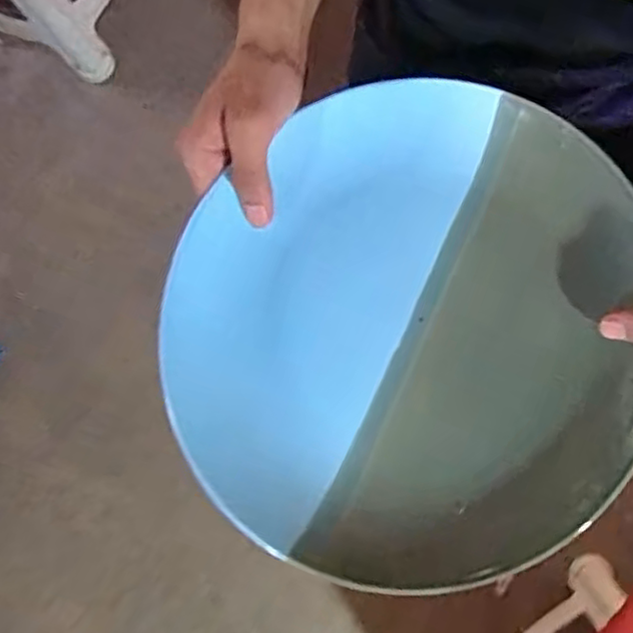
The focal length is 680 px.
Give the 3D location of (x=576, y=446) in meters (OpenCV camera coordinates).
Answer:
(0.134, 0.067, 0.331)

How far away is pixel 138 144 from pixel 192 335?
125.8 centimetres

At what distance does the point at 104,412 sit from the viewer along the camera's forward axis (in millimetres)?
1450

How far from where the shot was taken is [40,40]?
151.3cm

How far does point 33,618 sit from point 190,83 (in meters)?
1.146

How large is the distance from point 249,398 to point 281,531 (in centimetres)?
7.5

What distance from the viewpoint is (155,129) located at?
1564mm

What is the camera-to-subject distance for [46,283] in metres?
1.481

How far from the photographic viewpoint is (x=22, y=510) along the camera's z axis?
4.512ft

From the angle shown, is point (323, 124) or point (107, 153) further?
point (107, 153)

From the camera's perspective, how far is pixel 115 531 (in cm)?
136.8

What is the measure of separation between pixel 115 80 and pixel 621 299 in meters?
1.423

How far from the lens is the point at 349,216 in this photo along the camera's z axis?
0.400m

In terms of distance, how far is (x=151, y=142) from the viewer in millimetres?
1563

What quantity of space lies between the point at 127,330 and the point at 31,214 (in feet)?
0.975

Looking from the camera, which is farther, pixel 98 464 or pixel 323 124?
pixel 98 464

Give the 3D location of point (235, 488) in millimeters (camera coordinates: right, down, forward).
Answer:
(-40, 92, 377)

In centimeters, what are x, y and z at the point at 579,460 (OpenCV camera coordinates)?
(13.5, 7.3, 32.8)

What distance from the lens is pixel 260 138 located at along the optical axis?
0.376 metres

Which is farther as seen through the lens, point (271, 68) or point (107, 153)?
point (107, 153)

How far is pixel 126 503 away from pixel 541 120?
1232 mm
